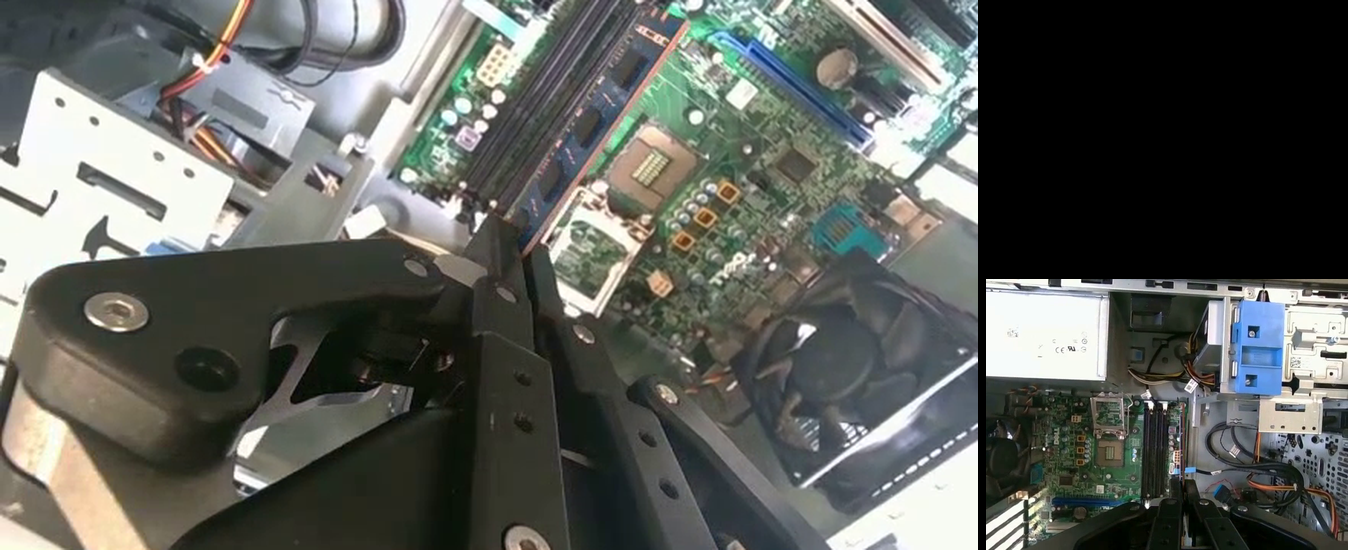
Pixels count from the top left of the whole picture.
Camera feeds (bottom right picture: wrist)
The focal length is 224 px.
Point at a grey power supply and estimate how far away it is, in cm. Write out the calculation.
Position in the image: (1042, 335)
Opposite edges: (1044, 378), (1047, 295)
Size in the image = sqrt((1047 - 1044)^2 + (378 - 295)^2) = 83 px
Physical size: about 7.5 cm
Depth = focal length * physical size / size in the image = 224 * 7.5 / 83 = 20.2 cm
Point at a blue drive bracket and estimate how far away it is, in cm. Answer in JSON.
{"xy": [1259, 347], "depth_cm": 19.7}
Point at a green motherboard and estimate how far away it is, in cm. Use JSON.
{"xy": [1071, 448], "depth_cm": 34.5}
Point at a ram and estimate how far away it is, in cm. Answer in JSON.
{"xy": [1183, 442], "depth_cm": 34.5}
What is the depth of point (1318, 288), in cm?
20.1
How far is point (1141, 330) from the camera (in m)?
0.349
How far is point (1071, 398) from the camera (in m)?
0.343
